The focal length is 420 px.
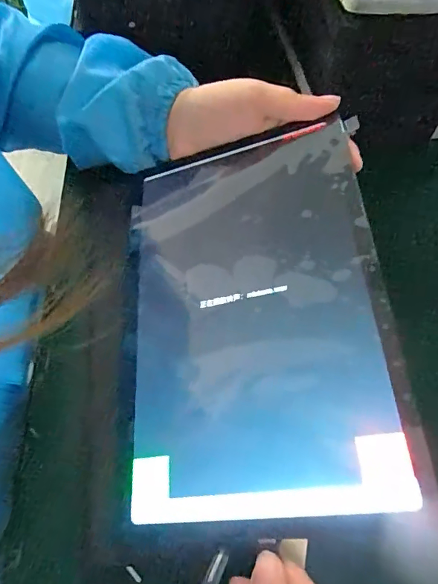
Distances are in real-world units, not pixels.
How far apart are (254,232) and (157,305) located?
75mm

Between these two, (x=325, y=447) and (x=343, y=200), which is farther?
(x=343, y=200)

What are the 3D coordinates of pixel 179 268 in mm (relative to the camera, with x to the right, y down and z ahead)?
(-25, -15, 266)

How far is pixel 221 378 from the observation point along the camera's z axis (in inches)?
9.04

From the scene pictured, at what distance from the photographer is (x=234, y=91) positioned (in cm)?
27.6

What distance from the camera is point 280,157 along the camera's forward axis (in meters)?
0.28

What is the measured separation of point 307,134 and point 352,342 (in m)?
0.15

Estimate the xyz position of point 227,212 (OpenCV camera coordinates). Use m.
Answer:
(0.005, -0.052, 0.272)

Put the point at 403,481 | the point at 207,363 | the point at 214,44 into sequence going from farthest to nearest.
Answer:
1. the point at 214,44
2. the point at 207,363
3. the point at 403,481

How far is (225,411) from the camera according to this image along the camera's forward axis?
0.22m

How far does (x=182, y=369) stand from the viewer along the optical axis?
0.792 ft

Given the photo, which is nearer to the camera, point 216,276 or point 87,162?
point 216,276

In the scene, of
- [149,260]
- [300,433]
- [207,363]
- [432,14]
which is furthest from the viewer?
[432,14]

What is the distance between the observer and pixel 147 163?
325mm

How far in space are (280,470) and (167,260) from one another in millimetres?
142

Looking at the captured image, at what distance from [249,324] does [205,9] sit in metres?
0.28

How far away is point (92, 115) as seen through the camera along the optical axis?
30.3 centimetres

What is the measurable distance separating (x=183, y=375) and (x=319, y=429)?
0.08 metres

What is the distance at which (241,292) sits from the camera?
245 millimetres

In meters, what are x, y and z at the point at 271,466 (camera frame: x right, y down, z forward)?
(0.025, 0.084, 0.203)

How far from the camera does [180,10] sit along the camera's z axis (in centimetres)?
35.3

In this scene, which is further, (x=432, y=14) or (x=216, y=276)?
(x=432, y=14)

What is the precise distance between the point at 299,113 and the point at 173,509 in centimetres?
24.8
